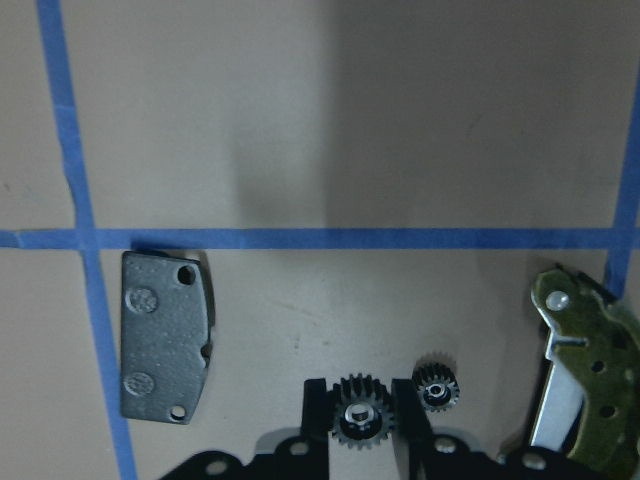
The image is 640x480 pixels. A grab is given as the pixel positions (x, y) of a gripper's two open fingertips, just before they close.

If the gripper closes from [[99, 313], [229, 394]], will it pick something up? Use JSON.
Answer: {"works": true}

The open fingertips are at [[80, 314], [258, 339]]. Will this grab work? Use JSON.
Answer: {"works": true}

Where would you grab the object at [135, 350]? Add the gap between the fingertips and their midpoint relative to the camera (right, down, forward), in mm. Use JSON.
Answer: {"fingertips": [[103, 328], [234, 346]], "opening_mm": 63, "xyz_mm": [-74, 46, 223]}

